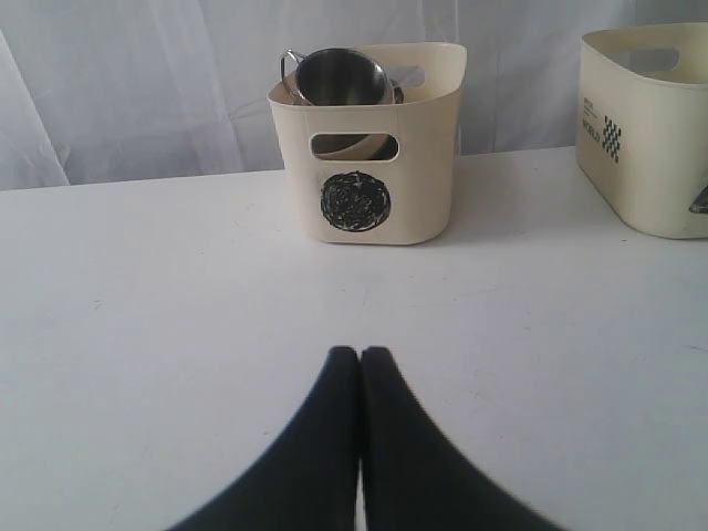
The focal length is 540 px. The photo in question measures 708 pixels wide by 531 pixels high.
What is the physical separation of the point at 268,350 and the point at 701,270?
0.36 meters

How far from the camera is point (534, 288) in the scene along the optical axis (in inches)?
17.69

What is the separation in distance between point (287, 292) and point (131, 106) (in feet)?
1.46

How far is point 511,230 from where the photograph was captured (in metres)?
0.53

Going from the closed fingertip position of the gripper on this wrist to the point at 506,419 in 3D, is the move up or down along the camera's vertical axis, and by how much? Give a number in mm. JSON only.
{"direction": "down", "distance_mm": 77}

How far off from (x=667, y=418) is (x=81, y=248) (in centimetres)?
55.1

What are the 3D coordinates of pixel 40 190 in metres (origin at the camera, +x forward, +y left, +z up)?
(0.740, 0.420, 0.068)

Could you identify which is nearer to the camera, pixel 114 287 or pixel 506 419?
pixel 506 419

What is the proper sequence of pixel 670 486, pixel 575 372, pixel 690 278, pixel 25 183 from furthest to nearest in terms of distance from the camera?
pixel 25 183 → pixel 690 278 → pixel 575 372 → pixel 670 486

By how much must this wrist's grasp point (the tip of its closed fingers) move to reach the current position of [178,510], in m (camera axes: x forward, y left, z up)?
(0.180, 0.096, -0.115)

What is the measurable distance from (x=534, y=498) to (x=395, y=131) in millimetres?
284

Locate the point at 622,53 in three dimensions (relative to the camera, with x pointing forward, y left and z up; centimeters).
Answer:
(61.0, -30.0, 20.8)

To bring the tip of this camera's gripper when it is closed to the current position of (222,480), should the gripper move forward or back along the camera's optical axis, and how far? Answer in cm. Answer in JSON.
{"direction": "forward", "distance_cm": 19.4}

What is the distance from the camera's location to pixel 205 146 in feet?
2.59

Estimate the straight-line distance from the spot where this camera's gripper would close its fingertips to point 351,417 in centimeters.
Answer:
3.3

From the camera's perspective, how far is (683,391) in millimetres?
343

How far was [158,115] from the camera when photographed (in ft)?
2.52

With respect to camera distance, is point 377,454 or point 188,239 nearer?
point 377,454

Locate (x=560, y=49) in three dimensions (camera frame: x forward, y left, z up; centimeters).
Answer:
(71.3, -27.0, 24.9)

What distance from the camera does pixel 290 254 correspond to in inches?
21.02

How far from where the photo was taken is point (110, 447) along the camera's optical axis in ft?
1.12

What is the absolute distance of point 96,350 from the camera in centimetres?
43.0

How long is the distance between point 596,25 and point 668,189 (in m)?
0.33

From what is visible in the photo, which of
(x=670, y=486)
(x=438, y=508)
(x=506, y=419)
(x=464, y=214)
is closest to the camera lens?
(x=438, y=508)

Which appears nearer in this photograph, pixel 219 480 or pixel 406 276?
pixel 219 480

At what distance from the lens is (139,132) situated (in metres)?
0.78

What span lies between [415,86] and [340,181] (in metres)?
0.24
